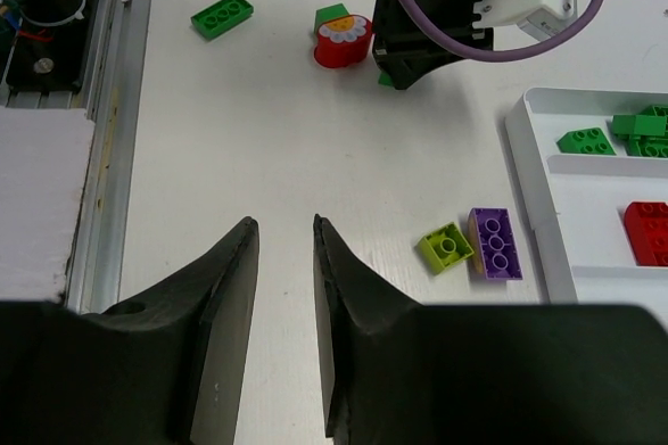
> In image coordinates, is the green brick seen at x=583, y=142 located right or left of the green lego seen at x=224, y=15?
right
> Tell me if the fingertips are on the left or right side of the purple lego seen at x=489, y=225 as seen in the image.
left
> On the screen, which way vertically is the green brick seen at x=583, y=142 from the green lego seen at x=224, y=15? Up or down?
down
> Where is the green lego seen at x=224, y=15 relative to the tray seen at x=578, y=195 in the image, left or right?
left
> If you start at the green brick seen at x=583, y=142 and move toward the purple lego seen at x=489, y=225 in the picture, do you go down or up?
down
